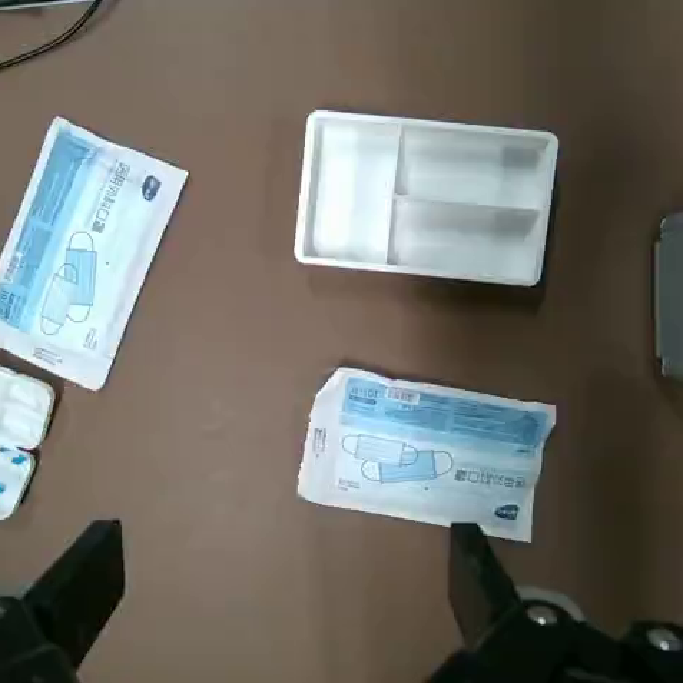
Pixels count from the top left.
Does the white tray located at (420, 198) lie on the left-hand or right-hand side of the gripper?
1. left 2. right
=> 2
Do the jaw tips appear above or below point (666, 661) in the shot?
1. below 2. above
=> 2
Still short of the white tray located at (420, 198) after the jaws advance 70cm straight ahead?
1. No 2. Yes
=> 1
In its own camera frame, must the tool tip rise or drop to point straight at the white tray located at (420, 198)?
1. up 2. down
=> 1
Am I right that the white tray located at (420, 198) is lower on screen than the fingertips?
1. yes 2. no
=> 2
